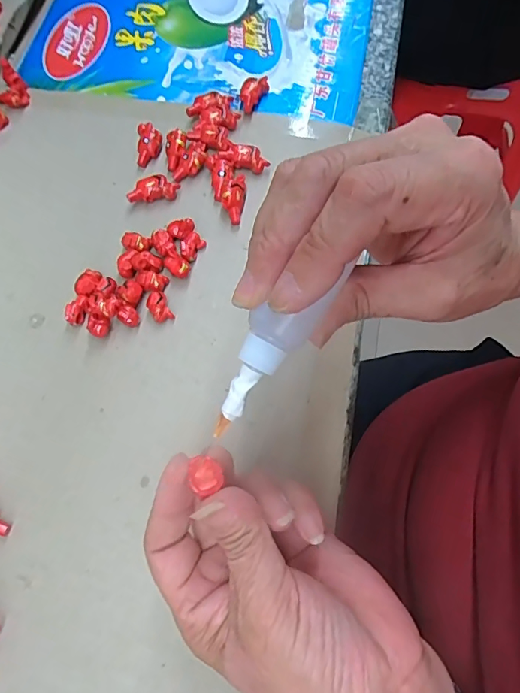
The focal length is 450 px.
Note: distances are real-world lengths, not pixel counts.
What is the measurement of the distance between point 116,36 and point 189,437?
36.6cm

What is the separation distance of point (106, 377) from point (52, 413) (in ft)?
0.13

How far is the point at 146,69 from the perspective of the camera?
39.1 cm

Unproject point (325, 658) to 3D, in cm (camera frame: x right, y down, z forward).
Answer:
(2.3, 11.0, 16.1)

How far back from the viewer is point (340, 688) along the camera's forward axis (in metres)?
0.16

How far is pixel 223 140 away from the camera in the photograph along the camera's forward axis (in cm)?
34.6

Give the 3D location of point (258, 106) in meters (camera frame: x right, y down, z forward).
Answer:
(-0.001, -0.197, 0.374)

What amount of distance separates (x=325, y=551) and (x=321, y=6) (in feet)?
1.48

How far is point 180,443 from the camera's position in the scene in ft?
0.91

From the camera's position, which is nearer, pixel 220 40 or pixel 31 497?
pixel 31 497

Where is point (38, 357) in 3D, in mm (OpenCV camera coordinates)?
(-145, 7, 298)

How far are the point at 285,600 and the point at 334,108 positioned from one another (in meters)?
0.36

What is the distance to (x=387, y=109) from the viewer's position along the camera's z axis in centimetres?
38.2

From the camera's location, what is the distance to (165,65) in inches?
15.40

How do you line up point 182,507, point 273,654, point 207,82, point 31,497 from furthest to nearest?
point 207,82 > point 31,497 > point 182,507 > point 273,654

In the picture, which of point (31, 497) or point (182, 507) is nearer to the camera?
point (182, 507)

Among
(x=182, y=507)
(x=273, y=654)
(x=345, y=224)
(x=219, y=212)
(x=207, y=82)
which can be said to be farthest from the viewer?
(x=207, y=82)

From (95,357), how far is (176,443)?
7.9cm

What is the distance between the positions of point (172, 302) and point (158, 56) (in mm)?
241

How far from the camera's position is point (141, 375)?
0.29 m

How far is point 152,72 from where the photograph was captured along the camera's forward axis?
38.7cm

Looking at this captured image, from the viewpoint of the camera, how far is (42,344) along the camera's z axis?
30.1cm

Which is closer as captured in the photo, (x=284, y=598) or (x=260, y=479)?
(x=284, y=598)
